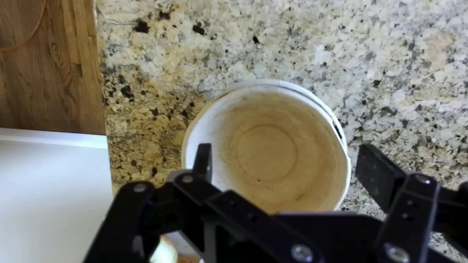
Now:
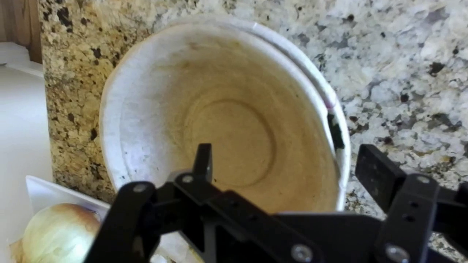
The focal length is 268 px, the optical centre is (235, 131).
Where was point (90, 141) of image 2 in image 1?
[152, 177]
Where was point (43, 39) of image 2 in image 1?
[108, 110]
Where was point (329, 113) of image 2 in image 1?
[332, 120]
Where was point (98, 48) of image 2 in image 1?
[155, 108]
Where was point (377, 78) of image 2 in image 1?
[346, 94]
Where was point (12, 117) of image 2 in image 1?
[8, 185]
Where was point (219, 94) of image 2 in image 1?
[253, 122]
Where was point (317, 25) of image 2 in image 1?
[306, 70]
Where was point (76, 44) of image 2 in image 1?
[137, 109]
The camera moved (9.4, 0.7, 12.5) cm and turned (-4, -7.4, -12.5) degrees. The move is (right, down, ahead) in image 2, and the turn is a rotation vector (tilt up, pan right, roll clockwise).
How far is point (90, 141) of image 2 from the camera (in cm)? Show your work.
Same point in image 1: (152, 177)
Lens distortion: small
With the camera's turn undone = (152, 177) rotated by (4, 7.4, 12.5) degrees = (183, 142)
Parallax in x = 183 − 90 = 93 px
Pixels from centre = 183 − 235 = -52 px
Depth = (focal length × move right − pixels from centre × move ahead) ÷ parallax = (268 × 9.4 − (-52) × 12.5) ÷ 93 = (2519.2 − (-650)) ÷ 93 = 3169.2 ÷ 93 = 34.1 cm
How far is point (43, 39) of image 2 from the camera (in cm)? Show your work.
Same point in image 1: (108, 110)
Lens distortion: small
With the camera's turn undone = (108, 110) rotated by (4, 7.4, 12.5) degrees = (156, 70)
Parallax in x = 156 − 43 = 113 px
Pixels from centre = 156 − 235 = -79 px
Depth = (focal length × move right − pixels from centre × move ahead) ÷ parallax = (268 × 9.4 − (-79) × 12.5) ÷ 113 = (2519.2 − (-987.5)) ÷ 113 = 3506.7 ÷ 113 = 31.0 cm
